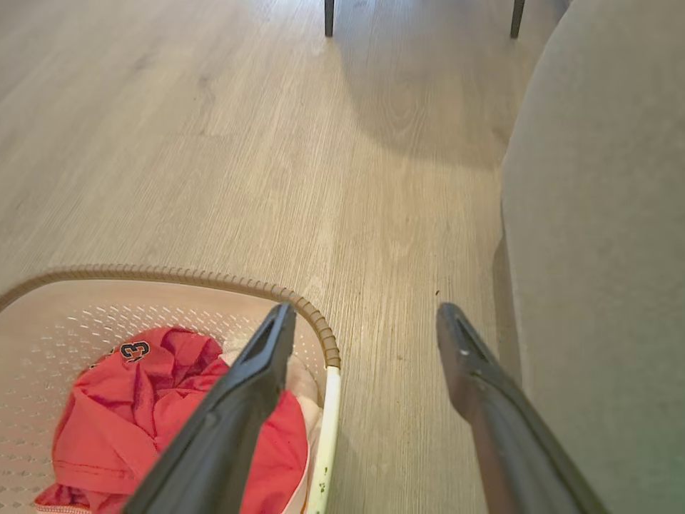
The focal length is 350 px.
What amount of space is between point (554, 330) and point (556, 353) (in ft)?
0.046

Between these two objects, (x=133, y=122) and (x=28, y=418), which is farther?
(x=133, y=122)

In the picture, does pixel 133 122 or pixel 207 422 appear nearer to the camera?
pixel 207 422

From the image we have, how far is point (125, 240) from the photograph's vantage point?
534 millimetres

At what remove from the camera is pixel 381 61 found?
0.713 m

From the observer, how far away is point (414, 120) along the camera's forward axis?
602mm

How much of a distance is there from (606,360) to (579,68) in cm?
17.3

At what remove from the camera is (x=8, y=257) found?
0.545 meters

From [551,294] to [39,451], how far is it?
438 millimetres

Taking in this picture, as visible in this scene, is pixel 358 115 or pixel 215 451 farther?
pixel 358 115

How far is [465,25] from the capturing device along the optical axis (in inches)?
29.69

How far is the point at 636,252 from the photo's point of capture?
14.7cm

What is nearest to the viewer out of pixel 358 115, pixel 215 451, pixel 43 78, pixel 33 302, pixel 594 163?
pixel 215 451

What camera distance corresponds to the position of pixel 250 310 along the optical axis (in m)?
0.307

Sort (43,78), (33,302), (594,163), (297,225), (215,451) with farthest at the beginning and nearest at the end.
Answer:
(43,78) > (297,225) > (33,302) > (594,163) > (215,451)

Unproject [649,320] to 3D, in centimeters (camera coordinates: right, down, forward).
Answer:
(12.8, 2.6, 13.7)

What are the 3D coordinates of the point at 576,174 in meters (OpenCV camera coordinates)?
(0.140, -0.049, 0.201)

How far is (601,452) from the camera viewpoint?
160 mm

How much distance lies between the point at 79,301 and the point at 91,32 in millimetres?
1025

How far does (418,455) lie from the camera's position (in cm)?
33.6

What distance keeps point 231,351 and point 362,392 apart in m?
0.141

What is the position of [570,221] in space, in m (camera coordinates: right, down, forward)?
(0.139, -0.022, 0.206)

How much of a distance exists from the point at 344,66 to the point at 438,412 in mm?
666
